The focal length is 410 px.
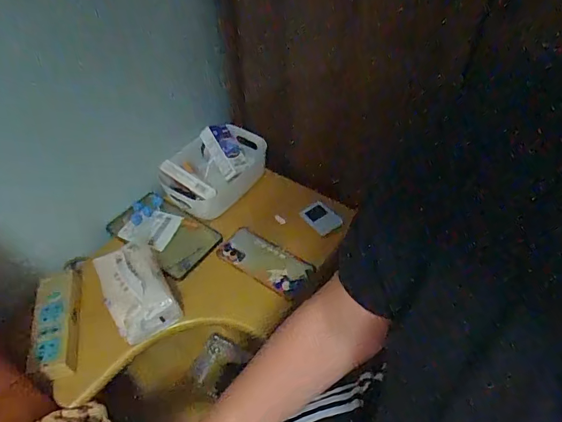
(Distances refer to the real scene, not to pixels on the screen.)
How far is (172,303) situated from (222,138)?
0.326 metres

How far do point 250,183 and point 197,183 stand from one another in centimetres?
11.6

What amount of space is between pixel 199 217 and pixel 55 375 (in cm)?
33.8

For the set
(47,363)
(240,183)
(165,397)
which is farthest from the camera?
(240,183)

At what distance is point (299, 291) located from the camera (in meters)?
0.678

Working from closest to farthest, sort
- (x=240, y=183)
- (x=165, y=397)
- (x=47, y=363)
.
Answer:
(x=47, y=363), (x=165, y=397), (x=240, y=183)

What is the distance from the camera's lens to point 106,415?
1.890 feet

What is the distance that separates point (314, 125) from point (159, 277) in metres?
0.435

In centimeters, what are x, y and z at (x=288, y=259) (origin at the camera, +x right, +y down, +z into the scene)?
(1.3, 8.2, 70.0)

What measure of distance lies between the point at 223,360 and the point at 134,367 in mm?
154

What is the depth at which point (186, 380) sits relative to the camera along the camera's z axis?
2.388 ft

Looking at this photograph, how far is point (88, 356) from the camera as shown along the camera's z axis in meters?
0.619

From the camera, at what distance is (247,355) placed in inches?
30.28

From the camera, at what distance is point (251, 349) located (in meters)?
0.772

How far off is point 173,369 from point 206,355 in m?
0.061

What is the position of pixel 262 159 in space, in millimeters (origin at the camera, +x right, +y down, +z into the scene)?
(-37, -103, 835)

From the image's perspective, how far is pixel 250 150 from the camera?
817 millimetres

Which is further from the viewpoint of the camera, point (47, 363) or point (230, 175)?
point (230, 175)

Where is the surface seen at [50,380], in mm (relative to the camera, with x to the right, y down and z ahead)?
(-332, 244, 594)

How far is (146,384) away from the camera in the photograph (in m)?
0.703

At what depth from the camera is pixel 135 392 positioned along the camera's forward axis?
0.693 m

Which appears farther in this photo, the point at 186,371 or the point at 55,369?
the point at 186,371
